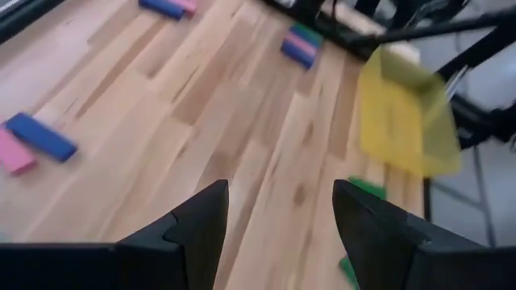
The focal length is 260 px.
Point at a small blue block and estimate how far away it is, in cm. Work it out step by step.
Position in the image: (291, 51)
Edges: (282, 45), (312, 64)
Apparent span = √((312 - 282)² + (64 - 45)²) = 36 px
True span ≈ 7.4 cm
Distance = focal length × true span / apparent span = 260 × 7.4 / 36 = 53.4 cm
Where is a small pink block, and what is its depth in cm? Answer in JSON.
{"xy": [17, 157], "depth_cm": 28.9}
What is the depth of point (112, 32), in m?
0.418
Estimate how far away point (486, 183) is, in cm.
208.1
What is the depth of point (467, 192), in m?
1.949
